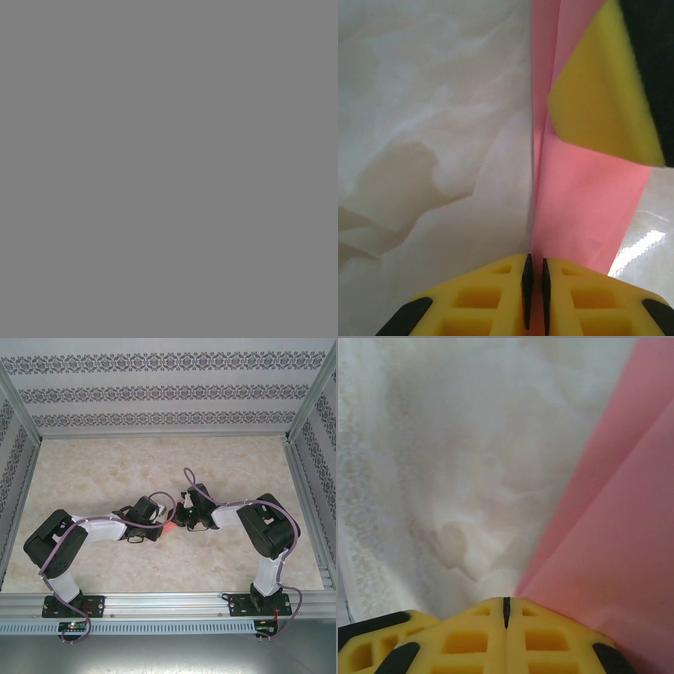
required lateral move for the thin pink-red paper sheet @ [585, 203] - Right
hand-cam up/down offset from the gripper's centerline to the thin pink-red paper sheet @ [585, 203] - Up: 2 cm
